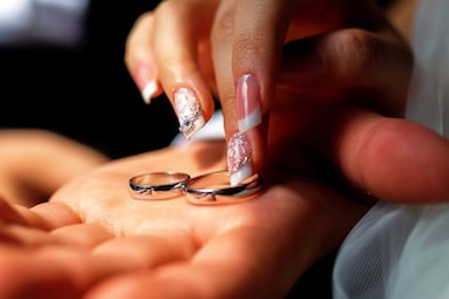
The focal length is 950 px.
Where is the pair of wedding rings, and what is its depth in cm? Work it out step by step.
Position in the image: (194, 187)
Edges: (129, 184), (260, 189)
Span in the image = √((260 − 129)² + (189 − 184)²) = 131 px
Physical span ≈ 4.0 cm
Distance = focal length × physical span / span in the image = 950 × 4.0 / 131 = 29.0 cm
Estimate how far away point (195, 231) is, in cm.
26.5
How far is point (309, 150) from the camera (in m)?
0.312
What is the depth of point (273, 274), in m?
0.243
